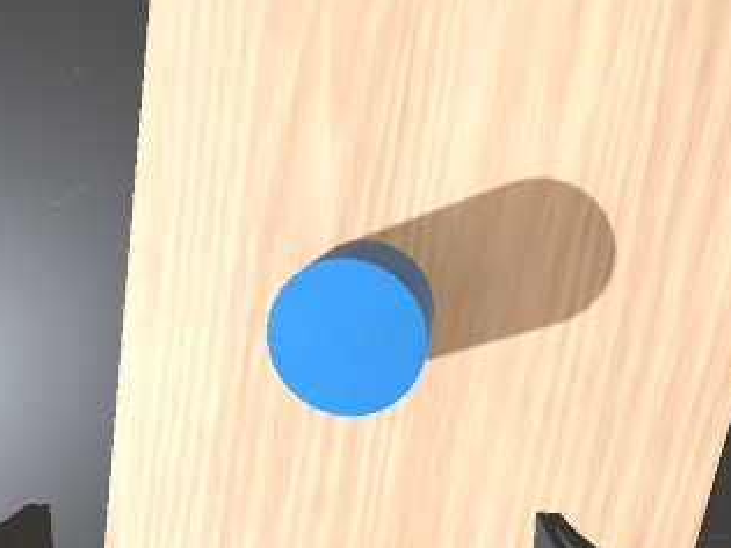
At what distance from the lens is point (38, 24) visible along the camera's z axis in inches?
10.75

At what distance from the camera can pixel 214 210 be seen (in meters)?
0.275

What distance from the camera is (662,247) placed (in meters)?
0.252

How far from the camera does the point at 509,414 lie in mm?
272

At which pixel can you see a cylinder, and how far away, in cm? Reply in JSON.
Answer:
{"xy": [351, 328], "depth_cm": 22.7}

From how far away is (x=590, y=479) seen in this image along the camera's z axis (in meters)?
0.271

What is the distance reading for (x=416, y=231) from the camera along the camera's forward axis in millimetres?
264

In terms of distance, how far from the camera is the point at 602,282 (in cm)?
25.8

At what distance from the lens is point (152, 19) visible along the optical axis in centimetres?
26.4
